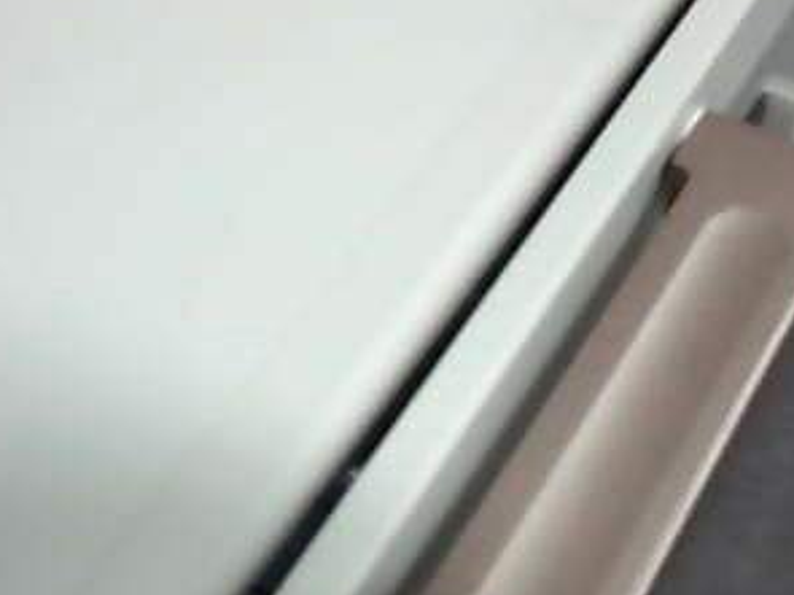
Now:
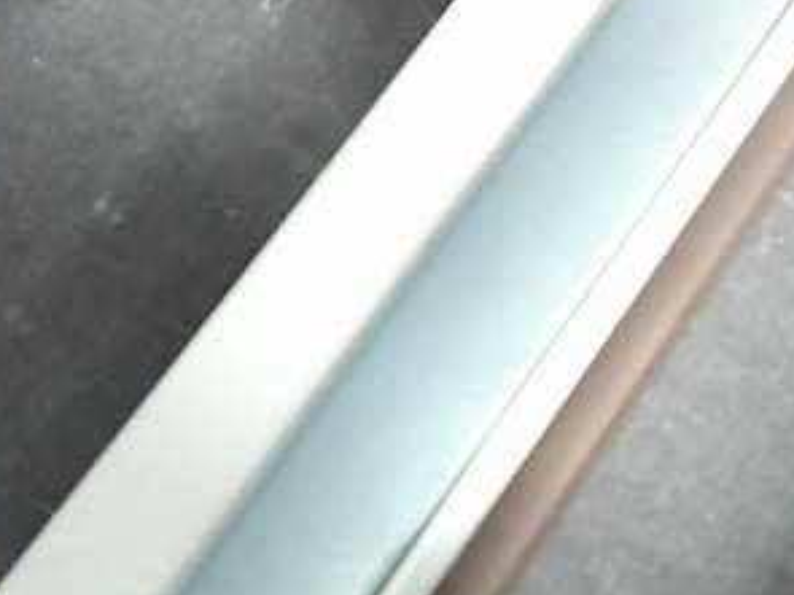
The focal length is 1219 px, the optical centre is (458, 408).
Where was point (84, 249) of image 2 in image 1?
out of view
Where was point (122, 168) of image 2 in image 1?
out of view
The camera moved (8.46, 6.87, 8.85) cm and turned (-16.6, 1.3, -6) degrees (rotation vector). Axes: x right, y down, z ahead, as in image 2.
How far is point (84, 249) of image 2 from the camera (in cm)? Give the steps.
In image 1: out of view, so can't triangulate
Depth by eye ≈ 23.0 cm
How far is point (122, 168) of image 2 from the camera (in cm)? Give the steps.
In image 1: out of view, so can't triangulate
Depth by eye ≈ 23.4 cm
